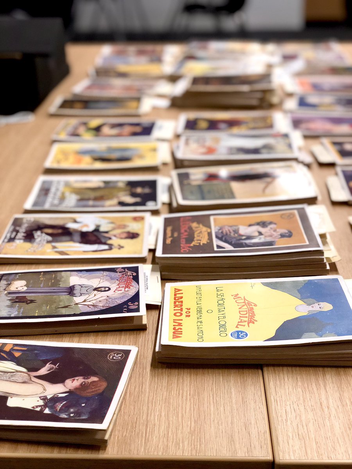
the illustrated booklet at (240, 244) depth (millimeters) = 661
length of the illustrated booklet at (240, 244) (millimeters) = 153
